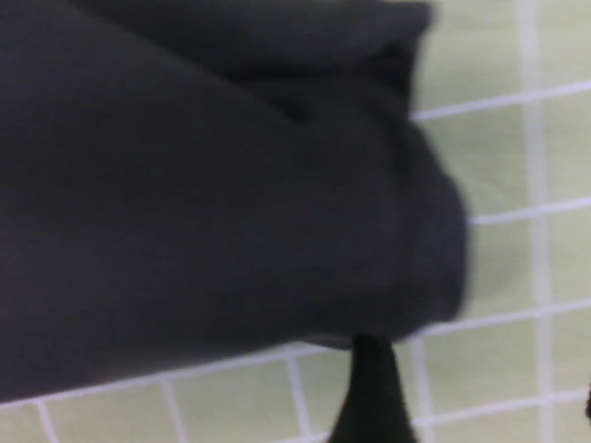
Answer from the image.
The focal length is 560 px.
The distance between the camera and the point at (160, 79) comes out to 6.0 inches.
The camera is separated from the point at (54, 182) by 6.2 inches.
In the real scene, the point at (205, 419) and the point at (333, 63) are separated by 5.2 inches, point to point.
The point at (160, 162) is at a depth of 6.2 inches.
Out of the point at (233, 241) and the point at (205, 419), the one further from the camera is the point at (205, 419).
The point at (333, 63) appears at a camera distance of 6.3 inches.
